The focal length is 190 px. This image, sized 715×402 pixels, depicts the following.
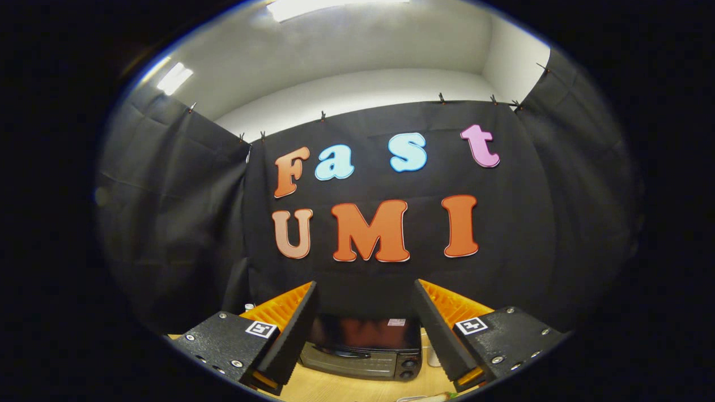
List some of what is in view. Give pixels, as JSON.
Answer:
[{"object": "wooden table", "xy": [336, 389]}, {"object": "toaster oven", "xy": [362, 353]}, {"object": "dark bar handle", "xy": [340, 353]}, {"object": "food", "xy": [422, 398]}]

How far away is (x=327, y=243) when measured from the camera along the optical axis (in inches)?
32.26

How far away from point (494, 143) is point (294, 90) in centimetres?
237.7

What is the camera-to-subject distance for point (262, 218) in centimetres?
98.9

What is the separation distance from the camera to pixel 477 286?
1.845 ft

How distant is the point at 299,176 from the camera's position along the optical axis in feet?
3.203

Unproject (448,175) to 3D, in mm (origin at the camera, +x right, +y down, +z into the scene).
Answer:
(394, -128, 729)

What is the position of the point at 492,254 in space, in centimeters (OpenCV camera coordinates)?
(55.0, 24.6, 58.0)

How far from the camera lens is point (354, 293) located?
716mm

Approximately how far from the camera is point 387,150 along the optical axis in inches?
33.53

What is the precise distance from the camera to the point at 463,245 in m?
0.634

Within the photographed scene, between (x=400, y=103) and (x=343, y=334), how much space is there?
1.326 m

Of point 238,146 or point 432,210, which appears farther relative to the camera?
point 238,146

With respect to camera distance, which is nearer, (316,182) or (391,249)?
(391,249)

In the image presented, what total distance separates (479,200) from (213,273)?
1.415 meters

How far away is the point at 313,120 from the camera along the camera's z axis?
114.3cm

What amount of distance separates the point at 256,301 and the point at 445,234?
1155 millimetres

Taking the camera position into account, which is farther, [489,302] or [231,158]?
[231,158]
